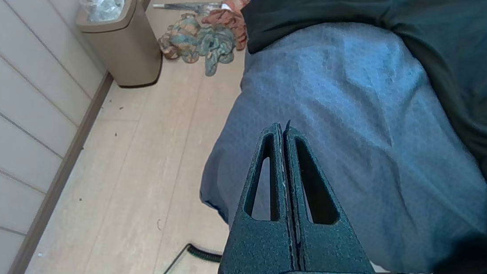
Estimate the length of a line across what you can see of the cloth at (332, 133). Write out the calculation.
Real size ≈ 28.5 cm
Edges: (233, 105), (482, 177)
Apparent size = √((482 − 233)² + (177 − 105)²) = 259 px
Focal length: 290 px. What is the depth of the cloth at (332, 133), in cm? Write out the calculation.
Depth = focal length × real size / apparent size = 290 × 28.5 / 259 = 31.9 cm
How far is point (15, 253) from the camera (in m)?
0.819
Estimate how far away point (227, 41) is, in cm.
121.7
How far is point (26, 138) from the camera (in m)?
0.808
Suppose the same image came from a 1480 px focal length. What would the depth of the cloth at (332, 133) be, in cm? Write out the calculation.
Depth = focal length × real size / apparent size = 1480 × 28.5 / 259 = 162.9 cm
